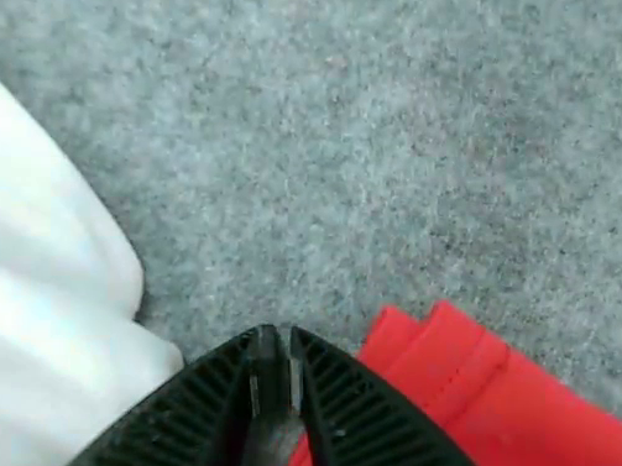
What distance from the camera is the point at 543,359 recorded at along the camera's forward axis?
0.505 feet

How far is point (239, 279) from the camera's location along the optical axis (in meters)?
0.146

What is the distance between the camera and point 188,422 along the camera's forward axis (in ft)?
0.313

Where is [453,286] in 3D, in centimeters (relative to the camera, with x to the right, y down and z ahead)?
(3.8, 1.4, 15.3)

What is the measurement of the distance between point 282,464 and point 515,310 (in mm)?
74

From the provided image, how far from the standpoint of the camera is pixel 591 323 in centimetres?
15.8

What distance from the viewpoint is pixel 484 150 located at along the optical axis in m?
0.161

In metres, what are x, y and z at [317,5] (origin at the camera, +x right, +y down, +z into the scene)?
(0.002, -0.064, 0.161)

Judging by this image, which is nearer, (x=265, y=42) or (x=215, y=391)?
(x=215, y=391)

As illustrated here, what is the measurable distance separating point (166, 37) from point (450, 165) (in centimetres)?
8.5

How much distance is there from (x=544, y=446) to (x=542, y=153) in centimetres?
7.9

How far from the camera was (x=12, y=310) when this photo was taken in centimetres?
11.8

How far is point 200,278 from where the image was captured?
0.476 feet

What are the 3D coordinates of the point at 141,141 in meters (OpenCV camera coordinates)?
(-0.045, -0.024, 0.148)

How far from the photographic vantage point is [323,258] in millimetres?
150

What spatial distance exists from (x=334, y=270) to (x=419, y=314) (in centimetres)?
2.6

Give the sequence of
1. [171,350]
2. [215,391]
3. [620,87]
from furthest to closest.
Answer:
[620,87] > [171,350] > [215,391]

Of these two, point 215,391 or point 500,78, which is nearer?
point 215,391

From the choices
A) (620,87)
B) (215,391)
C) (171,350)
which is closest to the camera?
(215,391)

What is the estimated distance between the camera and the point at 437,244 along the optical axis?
155 mm

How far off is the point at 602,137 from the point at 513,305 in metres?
0.057

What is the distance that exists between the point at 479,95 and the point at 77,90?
4.34 inches

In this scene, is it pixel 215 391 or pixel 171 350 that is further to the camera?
pixel 171 350
